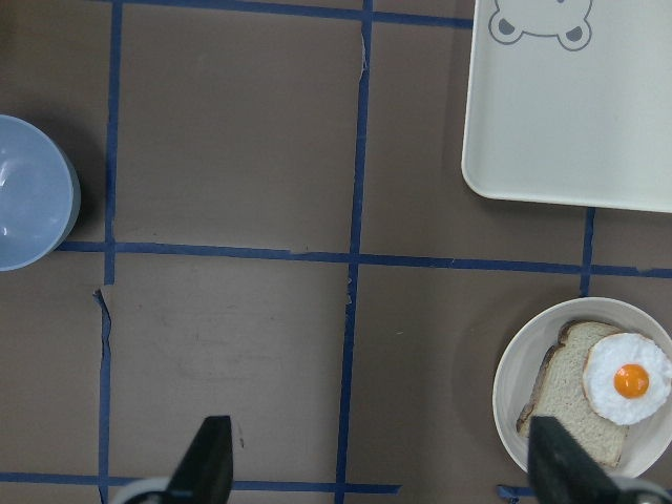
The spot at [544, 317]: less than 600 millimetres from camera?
yes

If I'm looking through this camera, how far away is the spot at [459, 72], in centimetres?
The depth is 48.3 centimetres.

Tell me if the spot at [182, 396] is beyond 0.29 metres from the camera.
yes

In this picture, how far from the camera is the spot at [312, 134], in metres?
0.480 metres.

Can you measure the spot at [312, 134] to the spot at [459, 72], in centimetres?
It's about 15.8 centimetres.

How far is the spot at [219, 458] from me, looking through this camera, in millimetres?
Depth: 131 millimetres.

